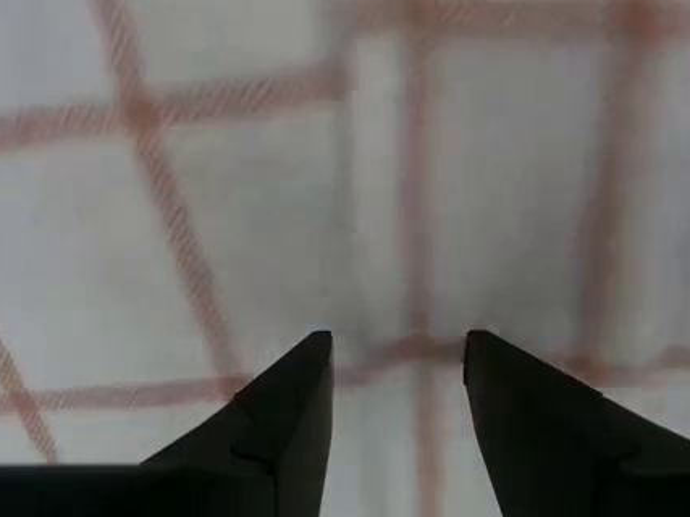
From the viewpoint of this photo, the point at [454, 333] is 110 millimetres away.
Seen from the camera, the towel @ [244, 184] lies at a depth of 99 millimetres.
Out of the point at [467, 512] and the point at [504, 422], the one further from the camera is the point at [467, 512].
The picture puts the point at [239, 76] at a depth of 91 millimetres.
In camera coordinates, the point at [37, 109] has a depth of 95 millimetres.
